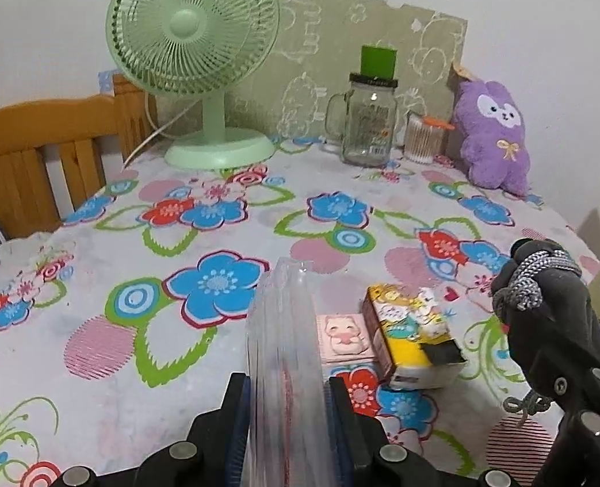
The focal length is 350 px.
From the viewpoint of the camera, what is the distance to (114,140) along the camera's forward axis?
0.630 meters

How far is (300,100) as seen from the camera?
61.3cm

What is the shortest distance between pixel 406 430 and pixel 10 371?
0.889ft

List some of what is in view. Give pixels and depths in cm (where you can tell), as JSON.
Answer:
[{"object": "table", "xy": [62, 363], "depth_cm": 19.3}, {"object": "see-through plastic pack", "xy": [289, 386]}]

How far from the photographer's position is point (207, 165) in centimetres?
48.6

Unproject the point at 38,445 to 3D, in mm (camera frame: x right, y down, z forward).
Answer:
(-154, 112, 139)

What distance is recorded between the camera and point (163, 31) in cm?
34.0

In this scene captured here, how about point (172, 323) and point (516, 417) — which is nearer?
point (516, 417)

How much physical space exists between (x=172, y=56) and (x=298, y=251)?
0.925 ft

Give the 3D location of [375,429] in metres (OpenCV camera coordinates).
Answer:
(0.021, 0.049, 0.084)

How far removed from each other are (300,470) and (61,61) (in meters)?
0.797

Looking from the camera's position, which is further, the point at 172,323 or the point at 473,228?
the point at 473,228

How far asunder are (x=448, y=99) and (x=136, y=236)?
1.909ft

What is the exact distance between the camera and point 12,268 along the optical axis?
43.8cm

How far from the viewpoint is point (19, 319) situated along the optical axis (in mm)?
222

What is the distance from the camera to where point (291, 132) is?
0.644 m

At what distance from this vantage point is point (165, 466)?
6.3cm

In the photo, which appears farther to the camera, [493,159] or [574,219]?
[574,219]
